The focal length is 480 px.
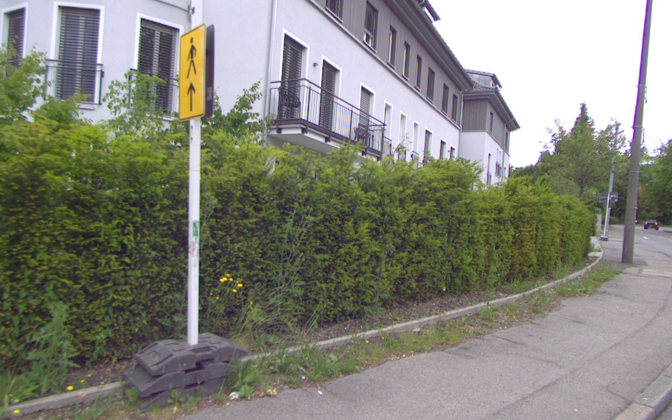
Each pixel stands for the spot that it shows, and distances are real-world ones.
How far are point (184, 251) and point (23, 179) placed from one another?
142 centimetres

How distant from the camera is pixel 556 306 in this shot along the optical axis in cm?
780

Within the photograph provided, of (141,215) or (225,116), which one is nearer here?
(141,215)

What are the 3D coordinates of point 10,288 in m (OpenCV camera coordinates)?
(-2.42, 0.56, 3.43)

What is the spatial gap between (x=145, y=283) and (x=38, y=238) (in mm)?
917

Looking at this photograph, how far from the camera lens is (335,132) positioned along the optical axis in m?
13.4

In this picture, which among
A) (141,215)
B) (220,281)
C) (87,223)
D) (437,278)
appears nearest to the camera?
(87,223)

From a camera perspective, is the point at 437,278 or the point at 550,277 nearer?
the point at 437,278

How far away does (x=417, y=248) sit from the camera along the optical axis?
6634mm

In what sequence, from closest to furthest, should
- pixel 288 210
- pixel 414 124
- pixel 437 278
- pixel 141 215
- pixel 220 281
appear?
pixel 141 215
pixel 220 281
pixel 288 210
pixel 437 278
pixel 414 124

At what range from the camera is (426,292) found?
6.89 meters

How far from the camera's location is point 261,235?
4.90m

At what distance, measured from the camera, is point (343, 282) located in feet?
18.0

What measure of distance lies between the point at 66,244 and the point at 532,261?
27.8ft

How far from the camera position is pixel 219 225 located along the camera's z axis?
4558mm

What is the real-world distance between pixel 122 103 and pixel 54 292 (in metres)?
7.40

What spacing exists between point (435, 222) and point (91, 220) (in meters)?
4.60

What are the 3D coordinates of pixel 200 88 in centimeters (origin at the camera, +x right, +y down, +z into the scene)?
(-100, -87, 354)

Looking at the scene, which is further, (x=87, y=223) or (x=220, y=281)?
(x=220, y=281)

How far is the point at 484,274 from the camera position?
8.15m

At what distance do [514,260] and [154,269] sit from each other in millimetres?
7037

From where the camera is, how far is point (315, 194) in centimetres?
518

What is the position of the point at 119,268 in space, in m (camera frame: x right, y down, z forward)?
(-1.80, 0.47, 3.90)
